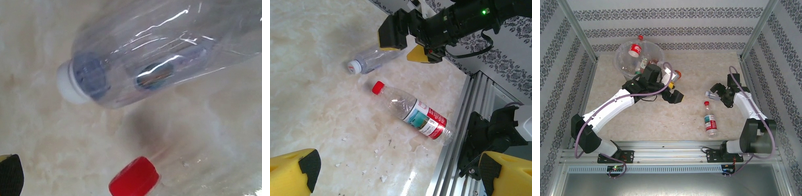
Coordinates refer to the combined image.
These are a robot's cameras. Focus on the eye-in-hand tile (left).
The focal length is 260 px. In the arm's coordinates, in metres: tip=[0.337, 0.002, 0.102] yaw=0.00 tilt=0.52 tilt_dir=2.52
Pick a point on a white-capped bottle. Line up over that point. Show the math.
White-capped bottle: at (199, 44)
Going straight down, the gripper lands at: (204, 101)
Gap right in the picture ≈ -0.004 m
Gap up in the picture ≈ 0.039 m
Picture right, in the arm's axes = (cos(yaw), sin(yaw)) = (cos(0.00), sin(0.00)) = (1.000, 0.000)
Picture up, in the arm's axes = (-sin(yaw), cos(yaw)) = (0.000, 1.000)
Move = gap right * picture right + gap up * picture up = -0.004 * (1.000, 0.000) + 0.039 * (0.000, 1.000) = (-0.004, 0.039) m
Target = tip + move = (0.337, 0.002) + (-0.004, 0.039) = (0.333, 0.041) m
Distance to move = sqrt((-0.004)^2 + 0.039^2) = 0.039 m
Already lined up (within 0.02 m)? 0.039 >= 0.02, so no
